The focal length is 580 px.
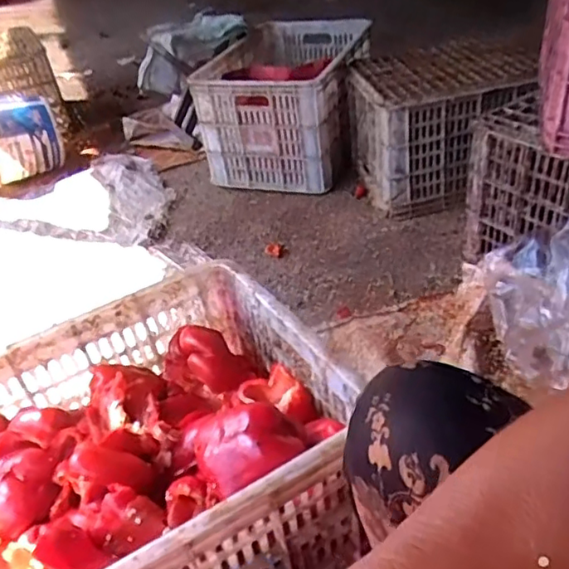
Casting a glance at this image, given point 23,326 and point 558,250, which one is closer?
point 558,250

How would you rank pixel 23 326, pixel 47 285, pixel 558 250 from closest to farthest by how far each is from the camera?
pixel 558 250 < pixel 23 326 < pixel 47 285

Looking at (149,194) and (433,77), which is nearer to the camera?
(433,77)

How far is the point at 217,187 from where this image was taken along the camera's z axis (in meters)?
1.624

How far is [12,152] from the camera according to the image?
1.734m

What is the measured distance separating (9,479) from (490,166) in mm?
884

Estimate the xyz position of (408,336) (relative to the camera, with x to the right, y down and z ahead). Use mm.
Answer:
(221, 92, 1039)

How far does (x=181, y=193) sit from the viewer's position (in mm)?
1638

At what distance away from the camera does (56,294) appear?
4.421ft

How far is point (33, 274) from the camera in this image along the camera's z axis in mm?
1433

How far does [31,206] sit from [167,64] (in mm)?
684

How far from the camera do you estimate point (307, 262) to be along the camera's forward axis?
50.44 inches

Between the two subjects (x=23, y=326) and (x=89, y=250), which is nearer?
(x=23, y=326)

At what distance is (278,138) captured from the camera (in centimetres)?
147.7

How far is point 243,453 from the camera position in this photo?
0.575 metres

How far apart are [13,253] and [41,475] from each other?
3.406 feet

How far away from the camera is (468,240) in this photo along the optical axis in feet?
3.801

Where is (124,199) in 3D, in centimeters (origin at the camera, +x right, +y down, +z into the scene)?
(-44.4, -23.6, 162.5)

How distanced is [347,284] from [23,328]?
0.691 m

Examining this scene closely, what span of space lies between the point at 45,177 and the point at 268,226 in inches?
34.53

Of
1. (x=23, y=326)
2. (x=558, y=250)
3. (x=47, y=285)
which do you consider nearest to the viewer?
(x=558, y=250)

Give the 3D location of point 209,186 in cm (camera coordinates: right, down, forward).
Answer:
(-21.1, -27.7, 164.4)

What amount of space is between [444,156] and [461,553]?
1.201 meters
